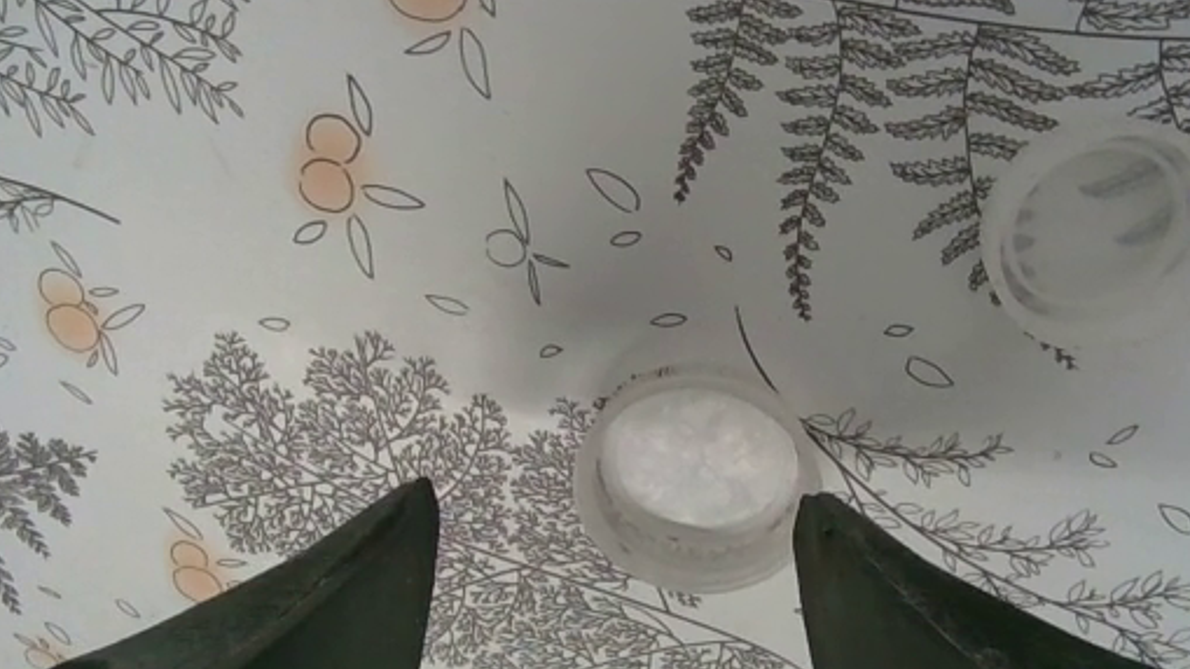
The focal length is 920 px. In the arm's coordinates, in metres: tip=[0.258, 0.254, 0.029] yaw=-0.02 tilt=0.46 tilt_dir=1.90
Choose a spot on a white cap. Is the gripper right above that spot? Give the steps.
White cap: pixel (1114, 225)
Where the gripper would land: (635, 453)
Error right in the picture ~ 0.071 m
Error up in the picture ~ 0.046 m
Picture right, in the arm's axes = (cos(yaw), sin(yaw)) = (cos(-0.02), sin(-0.02)) = (1.000, -0.020)
Picture up, in the arm's axes = (-sin(yaw), cos(yaw)) = (0.020, 1.000)
Move = error right * picture right + error up * picture up = 0.071 * (1.000, -0.020) + 0.046 * (0.020, 1.000) = (0.072, 0.045) m
New position = tip + move = (0.258, 0.254) + (0.072, 0.045) = (0.330, 0.299) m
Length of the move = sqrt(0.072**2 + 0.045**2) = 0.085 m
Lined up (within 0.02 m)? 0.085 >= 0.02, so no
